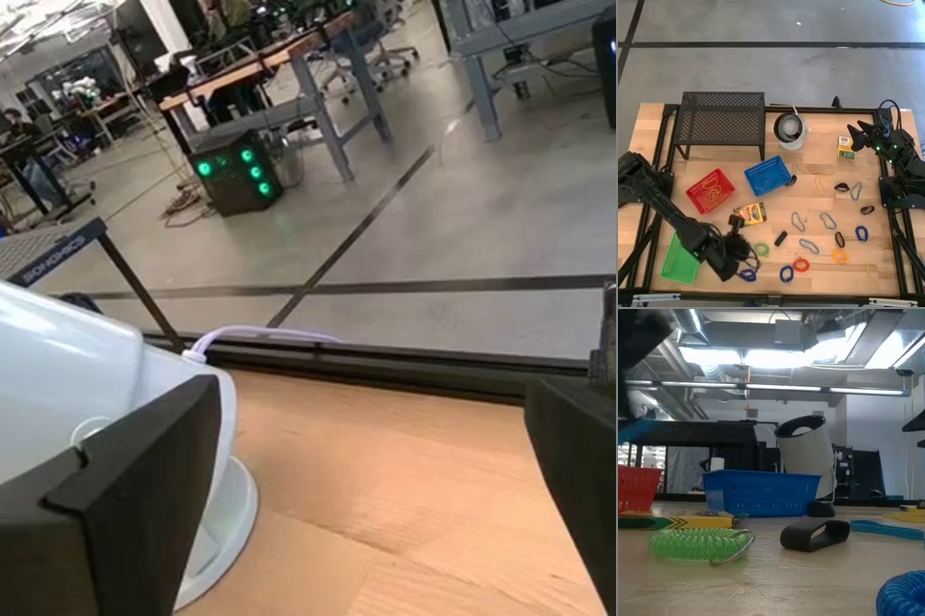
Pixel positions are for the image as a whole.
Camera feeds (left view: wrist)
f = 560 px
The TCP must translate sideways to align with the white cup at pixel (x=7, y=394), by fourteen centimetres left.
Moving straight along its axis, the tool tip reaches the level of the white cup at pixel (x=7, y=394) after ten centimetres.
